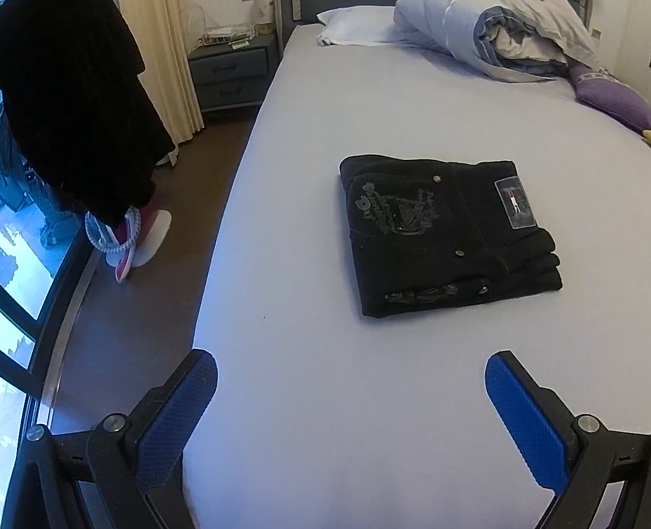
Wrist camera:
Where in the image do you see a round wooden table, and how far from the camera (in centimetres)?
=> no round wooden table visible
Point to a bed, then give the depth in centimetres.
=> (413,448), 24.7 cm
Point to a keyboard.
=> not in frame
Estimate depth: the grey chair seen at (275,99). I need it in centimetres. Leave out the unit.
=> not visible
